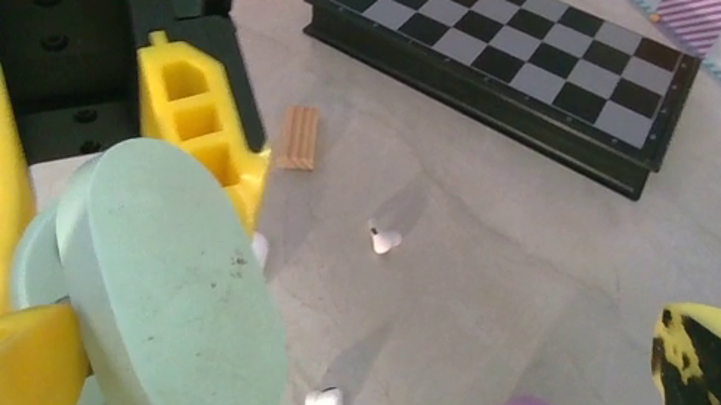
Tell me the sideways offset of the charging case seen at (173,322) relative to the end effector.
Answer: 33 millimeters to the left
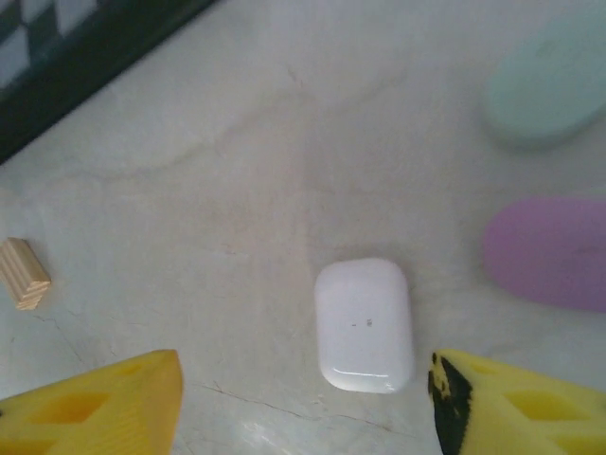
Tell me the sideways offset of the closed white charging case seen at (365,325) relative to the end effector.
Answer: 28 millimeters to the right
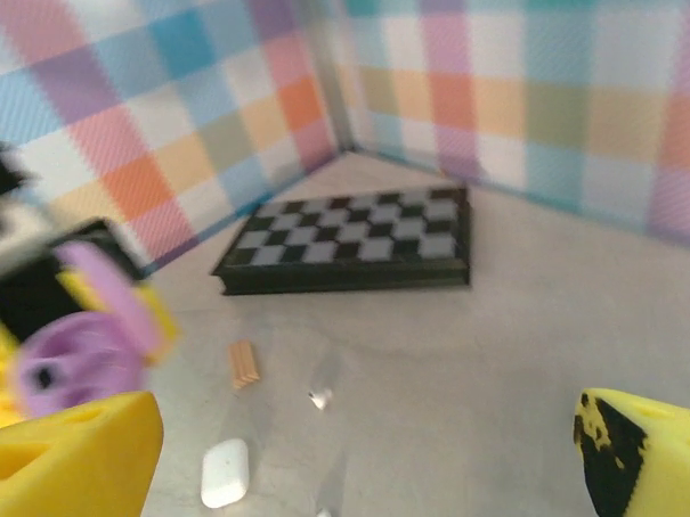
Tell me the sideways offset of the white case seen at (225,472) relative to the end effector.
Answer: 127 millimeters to the left
